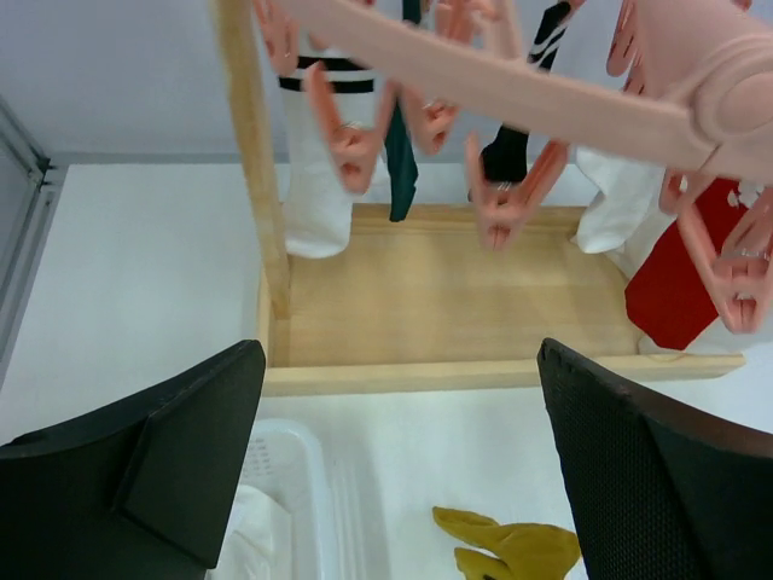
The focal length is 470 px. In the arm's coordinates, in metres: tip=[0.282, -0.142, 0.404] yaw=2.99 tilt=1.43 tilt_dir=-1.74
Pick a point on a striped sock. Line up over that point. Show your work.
Striped sock: at (317, 181)
Where the gripper would land: (352, 509)
Gap right in the image: about -0.052 m
Gap up in the image: about 0.246 m
Image right, in the arm's axes = (cos(yaw), sin(yaw)) = (cos(2.99), sin(2.99)) = (-0.989, 0.151)
Image up, in the arm's axes = (-sin(yaw), cos(yaw)) = (-0.151, -0.989)
Move = gap right * image right + gap up * image up = -0.052 * (-0.989, 0.151) + 0.246 * (-0.151, -0.989) = (0.014, -0.251) m
Goal = tip + move = (0.282, -0.142) + (0.014, -0.251) = (0.296, -0.393) m
Length of the move = sqrt(0.014^2 + (-0.251)^2) = 0.251 m
Lined up before the move (within 0.02 m)? 0.251 >= 0.02, so no
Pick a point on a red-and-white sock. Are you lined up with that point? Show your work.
Red-and-white sock: at (670, 284)
Where the gripper would land: (352, 509)
Gap right in the image: about 0.269 m
Gap up in the image: about 0.162 m
Image right, in the arm's axes = (cos(yaw), sin(yaw)) = (cos(2.99), sin(2.99)) = (-0.989, 0.151)
Image up, in the arm's axes = (-sin(yaw), cos(yaw)) = (-0.151, -0.989)
Move = gap right * image right + gap up * image up = 0.269 * (-0.989, 0.151) + 0.162 * (-0.151, -0.989) = (-0.291, -0.120) m
Goal = tip + move = (0.282, -0.142) + (-0.291, -0.120) = (-0.009, -0.262) m
Length of the move = sqrt((-0.291)^2 + (-0.120)^2) = 0.315 m
Lined up (within 0.02 m)? 0.315 >= 0.02, so no
